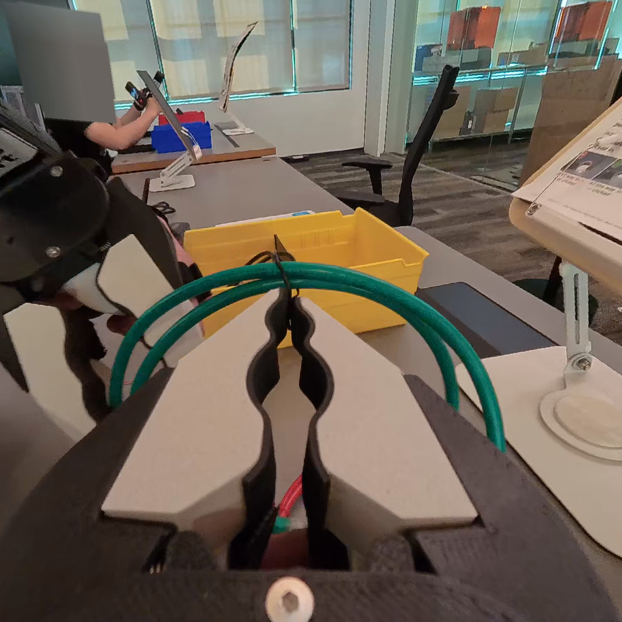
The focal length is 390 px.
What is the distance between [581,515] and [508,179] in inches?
167.09

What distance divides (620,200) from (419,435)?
13.19 inches

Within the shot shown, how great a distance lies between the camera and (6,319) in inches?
6.94

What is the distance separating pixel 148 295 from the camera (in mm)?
176

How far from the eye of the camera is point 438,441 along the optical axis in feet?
0.253

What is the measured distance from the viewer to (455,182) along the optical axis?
156.94 inches

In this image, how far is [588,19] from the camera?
4788 millimetres

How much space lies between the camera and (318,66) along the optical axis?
4926 millimetres

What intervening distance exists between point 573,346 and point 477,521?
1.385ft

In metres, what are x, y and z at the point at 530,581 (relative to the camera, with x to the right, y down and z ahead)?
(0.031, 0.039, 0.055)

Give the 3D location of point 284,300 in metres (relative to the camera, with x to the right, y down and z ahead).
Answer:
(-0.009, -0.003, 0.128)

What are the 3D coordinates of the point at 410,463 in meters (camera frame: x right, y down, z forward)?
(0.018, 0.029, 0.072)

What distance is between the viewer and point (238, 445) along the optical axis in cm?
7.3

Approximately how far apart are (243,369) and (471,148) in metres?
5.903

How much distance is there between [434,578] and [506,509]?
0.021 meters

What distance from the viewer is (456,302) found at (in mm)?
578

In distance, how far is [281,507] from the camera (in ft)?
0.951

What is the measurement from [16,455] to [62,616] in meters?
0.409
